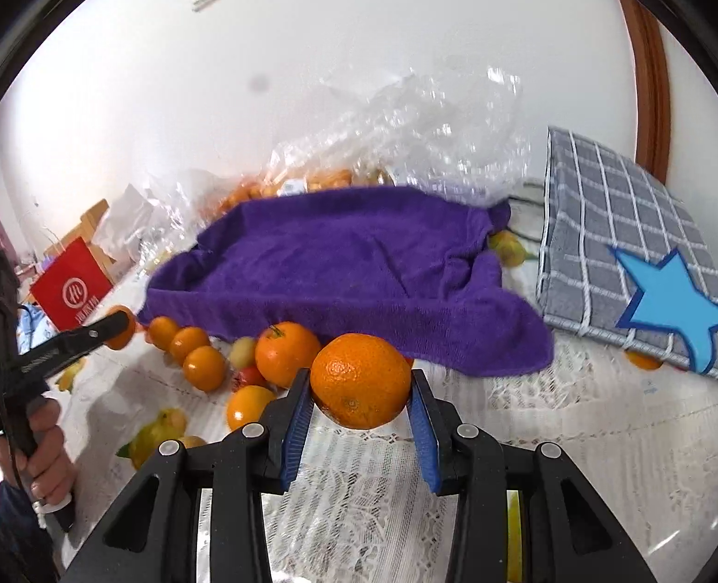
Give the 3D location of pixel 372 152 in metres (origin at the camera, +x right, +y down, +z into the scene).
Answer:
(0.019, -0.205, 0.385)

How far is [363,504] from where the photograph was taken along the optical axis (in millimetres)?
112

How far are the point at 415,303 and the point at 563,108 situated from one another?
0.476m

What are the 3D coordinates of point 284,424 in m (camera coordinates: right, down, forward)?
(-0.024, 0.042, 0.082)

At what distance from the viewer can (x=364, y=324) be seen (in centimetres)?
17.7

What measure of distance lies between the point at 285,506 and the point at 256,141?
591 millimetres

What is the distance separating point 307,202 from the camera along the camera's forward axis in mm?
360

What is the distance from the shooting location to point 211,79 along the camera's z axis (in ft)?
1.350

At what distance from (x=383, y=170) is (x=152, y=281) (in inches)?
12.52

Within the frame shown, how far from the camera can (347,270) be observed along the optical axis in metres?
0.258

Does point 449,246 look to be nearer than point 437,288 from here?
No

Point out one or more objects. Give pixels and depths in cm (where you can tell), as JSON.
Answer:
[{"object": "red fruit", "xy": [248, 376], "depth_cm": 16.6}, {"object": "blue star", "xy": [637, 274]}, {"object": "red bag", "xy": [72, 290]}, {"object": "pale fruit", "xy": [243, 352], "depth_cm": 18.3}]

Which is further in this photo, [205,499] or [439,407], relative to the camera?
[205,499]

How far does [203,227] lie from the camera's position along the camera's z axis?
42.1 cm

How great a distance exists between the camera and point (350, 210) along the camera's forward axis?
0.345m

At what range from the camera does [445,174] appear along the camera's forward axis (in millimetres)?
305

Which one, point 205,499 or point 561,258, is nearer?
point 205,499

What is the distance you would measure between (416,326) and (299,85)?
19.11 inches
